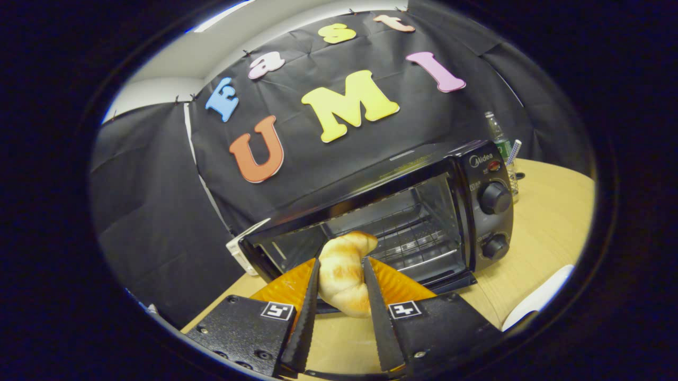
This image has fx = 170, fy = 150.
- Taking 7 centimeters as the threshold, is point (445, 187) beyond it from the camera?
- Yes.
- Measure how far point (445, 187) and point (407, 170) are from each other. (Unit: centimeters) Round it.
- ~6 centimeters.
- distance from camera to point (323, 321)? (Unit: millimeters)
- ~211 millimeters.
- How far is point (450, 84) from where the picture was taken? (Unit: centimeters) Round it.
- ~45 centimeters.
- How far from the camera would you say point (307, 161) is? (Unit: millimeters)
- ~695 millimeters.
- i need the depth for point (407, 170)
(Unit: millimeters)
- ~151 millimeters.
